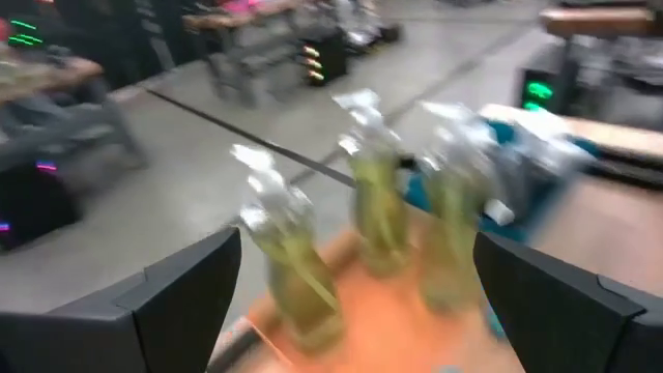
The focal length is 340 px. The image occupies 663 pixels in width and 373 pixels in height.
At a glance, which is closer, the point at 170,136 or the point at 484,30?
the point at 170,136

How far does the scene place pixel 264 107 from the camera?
3.37m

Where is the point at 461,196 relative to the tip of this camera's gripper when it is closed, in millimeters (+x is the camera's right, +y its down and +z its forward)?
(107, -12, 199)

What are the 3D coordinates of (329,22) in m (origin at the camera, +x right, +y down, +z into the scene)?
(-0.040, -1.739, 3.483)

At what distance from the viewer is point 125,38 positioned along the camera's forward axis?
3.87 meters

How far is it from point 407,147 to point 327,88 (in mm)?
1512

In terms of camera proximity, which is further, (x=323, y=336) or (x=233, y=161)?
(x=233, y=161)

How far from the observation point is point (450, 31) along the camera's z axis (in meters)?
4.02

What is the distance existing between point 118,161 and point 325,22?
7.937ft

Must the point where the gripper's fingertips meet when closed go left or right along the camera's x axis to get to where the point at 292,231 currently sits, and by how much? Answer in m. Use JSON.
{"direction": "left", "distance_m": 0.046}

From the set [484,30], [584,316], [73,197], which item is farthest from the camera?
[484,30]

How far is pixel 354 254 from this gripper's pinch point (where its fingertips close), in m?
0.40

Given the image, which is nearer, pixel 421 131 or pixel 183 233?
pixel 183 233

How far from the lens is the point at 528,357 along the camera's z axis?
8.2cm

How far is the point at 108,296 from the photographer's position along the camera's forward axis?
63 millimetres

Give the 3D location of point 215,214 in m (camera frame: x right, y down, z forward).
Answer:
(-0.739, 0.163, 2.103)

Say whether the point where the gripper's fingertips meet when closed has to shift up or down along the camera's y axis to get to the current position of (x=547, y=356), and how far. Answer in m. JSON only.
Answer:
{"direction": "down", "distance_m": 0.019}

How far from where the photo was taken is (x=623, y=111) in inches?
75.24

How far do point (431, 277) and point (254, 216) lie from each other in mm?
219

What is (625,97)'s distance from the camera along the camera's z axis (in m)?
2.02

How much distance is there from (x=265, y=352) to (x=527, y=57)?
136.77 inches

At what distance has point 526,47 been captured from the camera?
321.3 cm

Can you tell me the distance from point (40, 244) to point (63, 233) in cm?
13.6

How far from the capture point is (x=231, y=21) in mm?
2901

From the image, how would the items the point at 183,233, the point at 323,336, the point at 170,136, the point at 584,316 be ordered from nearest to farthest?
the point at 584,316, the point at 323,336, the point at 183,233, the point at 170,136

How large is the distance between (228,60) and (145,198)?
167.1 centimetres

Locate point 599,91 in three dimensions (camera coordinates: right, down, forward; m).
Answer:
(1.634, -0.599, 2.042)
